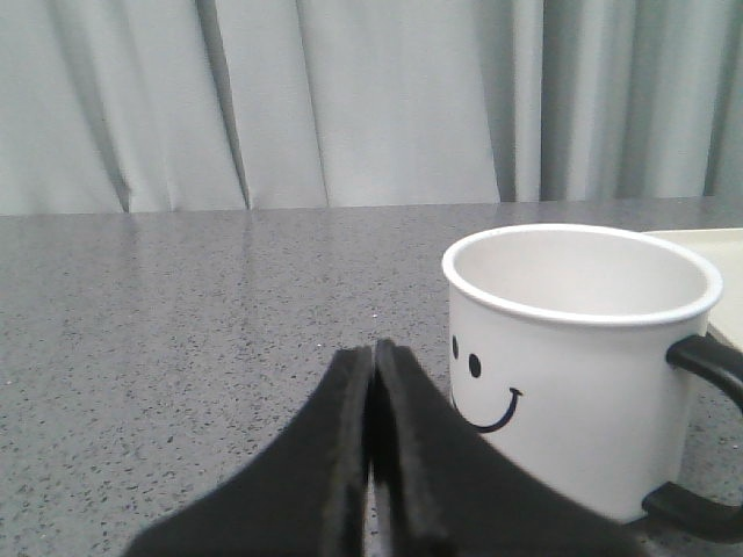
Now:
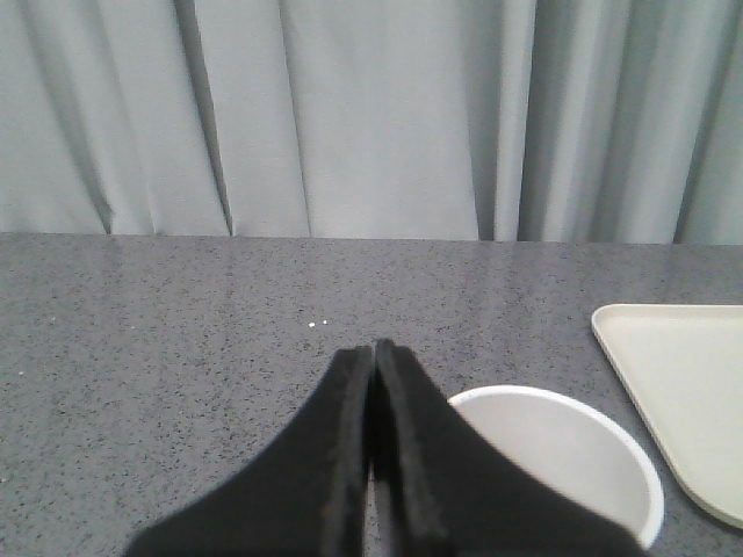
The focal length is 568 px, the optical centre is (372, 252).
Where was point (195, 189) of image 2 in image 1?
[212, 163]
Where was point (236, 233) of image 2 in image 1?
[253, 206]
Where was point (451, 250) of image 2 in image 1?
[472, 212]
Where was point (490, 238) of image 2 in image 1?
[512, 199]
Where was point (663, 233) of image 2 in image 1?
[692, 187]
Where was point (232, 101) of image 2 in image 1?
[247, 68]
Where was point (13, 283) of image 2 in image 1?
[30, 252]
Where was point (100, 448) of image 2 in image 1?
[114, 363]
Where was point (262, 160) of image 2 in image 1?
[278, 129]
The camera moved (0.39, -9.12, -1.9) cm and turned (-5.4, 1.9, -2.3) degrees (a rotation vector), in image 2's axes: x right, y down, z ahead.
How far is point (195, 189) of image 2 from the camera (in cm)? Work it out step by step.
Same point in image 1: (212, 163)
Lens distortion: small
Without the rotation = (212, 163) rotated by (5.4, -1.9, 2.3) degrees = (193, 99)
Shift in y = 99 - 189 = -90 px
Pixels from centre = 99 - 252 = -153 px
Depth = (focal length · move down - pixels from centre · move ahead) / shift = (568 · (-9.12) - (-153) · (-1.9)) / (-90) = (-5180.16 - 290.7) / (-90) = -5470.86 / (-90) = 60.8 cm
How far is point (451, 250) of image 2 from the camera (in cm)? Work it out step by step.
Same point in image 1: (472, 212)
Lens distortion: small
Without the rotation = (472, 212) rotated by (5.4, -1.9, 2.3) degrees = (456, 162)
Shift in y = 162 - 250 = -88 px
Pixels from centre = 162 - 252 = -90 px
Depth = (focal length · move down - pixels from centre · move ahead) / shift = (568 · (-9.12) - (-90) · (-1.9)) / (-88) = (-5180.16 - 171) / (-88) = -5351.16 / (-88) = 60.8 cm
